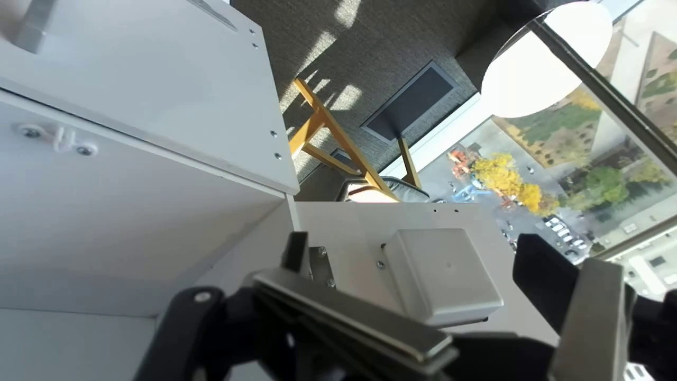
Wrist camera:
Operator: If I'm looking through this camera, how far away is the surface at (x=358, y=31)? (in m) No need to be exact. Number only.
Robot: 1.45
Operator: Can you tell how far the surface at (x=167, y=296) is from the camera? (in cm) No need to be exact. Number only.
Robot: 46
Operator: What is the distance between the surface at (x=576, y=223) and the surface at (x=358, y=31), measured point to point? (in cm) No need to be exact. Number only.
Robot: 126
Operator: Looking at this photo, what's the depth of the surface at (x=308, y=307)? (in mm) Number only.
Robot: 98
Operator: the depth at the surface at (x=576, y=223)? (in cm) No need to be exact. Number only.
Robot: 172
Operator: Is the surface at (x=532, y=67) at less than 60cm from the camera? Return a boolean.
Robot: false
